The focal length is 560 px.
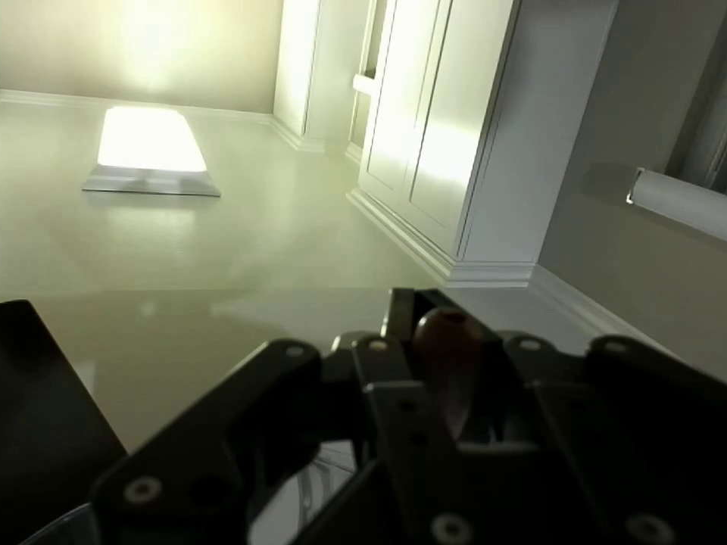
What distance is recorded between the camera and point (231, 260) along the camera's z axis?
5.746 ft

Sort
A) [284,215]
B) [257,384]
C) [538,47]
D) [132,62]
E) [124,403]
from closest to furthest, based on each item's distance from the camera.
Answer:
[257,384] → [124,403] → [538,47] → [284,215] → [132,62]

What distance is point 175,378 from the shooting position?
3.695 ft

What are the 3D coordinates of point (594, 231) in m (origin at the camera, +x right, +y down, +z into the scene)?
(0.698, -0.126, 1.755)

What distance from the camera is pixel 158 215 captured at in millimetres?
1996

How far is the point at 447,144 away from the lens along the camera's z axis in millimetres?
1900

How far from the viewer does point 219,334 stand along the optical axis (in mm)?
1318

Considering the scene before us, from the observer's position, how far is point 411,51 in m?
2.16

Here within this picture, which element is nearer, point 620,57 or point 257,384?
point 257,384

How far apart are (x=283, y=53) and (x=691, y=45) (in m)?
3.03

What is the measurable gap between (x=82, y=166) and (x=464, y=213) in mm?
1694

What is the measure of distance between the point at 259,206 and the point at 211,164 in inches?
25.05

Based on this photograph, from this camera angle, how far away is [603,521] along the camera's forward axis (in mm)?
75

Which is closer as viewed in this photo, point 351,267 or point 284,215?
point 351,267

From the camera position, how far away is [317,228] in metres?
2.17

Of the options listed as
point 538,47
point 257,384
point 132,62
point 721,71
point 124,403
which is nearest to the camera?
point 257,384

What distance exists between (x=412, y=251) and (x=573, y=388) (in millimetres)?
1973

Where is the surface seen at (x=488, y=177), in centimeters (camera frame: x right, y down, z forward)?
(38.9, -29.8, 177.9)

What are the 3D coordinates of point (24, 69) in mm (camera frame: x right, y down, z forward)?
(-2185, -1314, 3431)

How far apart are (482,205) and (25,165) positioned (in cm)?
188.4

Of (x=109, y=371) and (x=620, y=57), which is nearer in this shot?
(x=109, y=371)

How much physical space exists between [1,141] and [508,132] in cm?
231.3

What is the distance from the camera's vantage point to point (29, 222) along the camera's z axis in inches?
67.99
